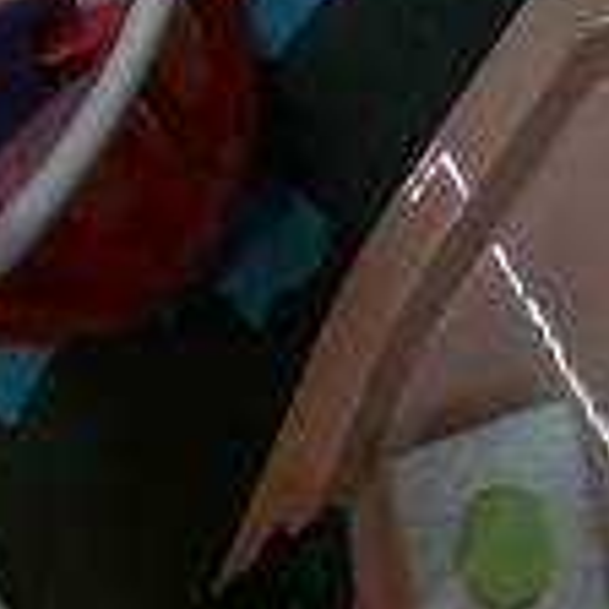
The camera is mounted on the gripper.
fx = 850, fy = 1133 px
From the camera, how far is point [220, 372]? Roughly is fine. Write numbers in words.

seven inches

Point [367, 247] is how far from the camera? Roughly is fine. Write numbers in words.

seven inches

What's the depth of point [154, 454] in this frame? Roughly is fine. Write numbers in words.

seven inches

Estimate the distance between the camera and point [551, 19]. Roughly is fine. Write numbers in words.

seven inches

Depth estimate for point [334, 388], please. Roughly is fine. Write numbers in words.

seven inches

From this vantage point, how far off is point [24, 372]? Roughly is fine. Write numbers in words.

eight inches

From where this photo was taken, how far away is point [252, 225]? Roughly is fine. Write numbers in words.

eight inches

